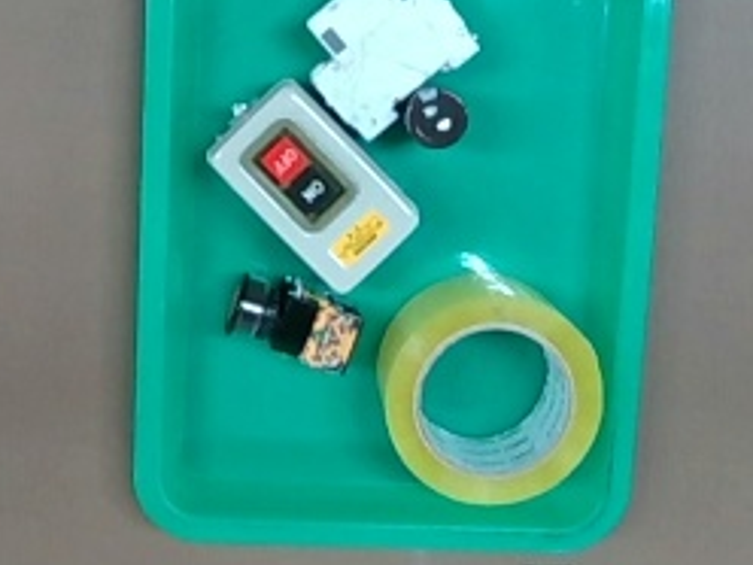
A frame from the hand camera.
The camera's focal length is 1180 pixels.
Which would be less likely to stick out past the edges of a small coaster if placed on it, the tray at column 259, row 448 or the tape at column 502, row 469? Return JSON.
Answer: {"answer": "the tape"}
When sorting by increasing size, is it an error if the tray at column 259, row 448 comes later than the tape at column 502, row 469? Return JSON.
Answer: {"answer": "no"}
